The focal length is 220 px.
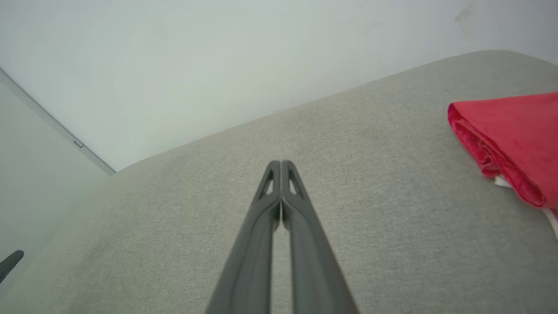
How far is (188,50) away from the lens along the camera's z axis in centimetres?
62.0

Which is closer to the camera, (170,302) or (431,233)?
(431,233)

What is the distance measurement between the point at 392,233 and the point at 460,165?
10.5 cm

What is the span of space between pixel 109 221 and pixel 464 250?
55.0 centimetres

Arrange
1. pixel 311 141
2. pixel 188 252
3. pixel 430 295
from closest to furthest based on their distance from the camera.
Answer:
pixel 430 295 < pixel 188 252 < pixel 311 141

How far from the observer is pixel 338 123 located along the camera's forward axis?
0.35 m

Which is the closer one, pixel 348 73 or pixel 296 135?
pixel 296 135

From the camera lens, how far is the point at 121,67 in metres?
0.68

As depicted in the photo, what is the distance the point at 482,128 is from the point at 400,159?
0.08 m

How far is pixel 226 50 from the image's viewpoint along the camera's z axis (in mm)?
608

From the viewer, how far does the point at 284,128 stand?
416 mm

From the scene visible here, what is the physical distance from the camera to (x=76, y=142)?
90.3cm

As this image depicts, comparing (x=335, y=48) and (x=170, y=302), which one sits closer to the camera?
(x=170, y=302)

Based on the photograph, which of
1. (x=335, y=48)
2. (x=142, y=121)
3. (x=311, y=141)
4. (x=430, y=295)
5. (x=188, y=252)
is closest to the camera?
(x=430, y=295)

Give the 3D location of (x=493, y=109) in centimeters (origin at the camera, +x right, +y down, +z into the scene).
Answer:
(22.4, -4.6, 21.2)

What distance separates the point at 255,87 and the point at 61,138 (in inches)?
34.38

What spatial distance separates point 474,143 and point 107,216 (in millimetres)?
615

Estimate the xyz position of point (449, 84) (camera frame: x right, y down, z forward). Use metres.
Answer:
(0.268, -0.109, 0.325)

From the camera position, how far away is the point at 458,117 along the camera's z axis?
0.761 feet

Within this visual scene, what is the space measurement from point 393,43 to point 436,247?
1.806 ft

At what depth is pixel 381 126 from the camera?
0.30m

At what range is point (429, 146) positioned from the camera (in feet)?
0.81

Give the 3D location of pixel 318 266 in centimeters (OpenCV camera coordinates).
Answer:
(1.1, 2.9, 5.5)
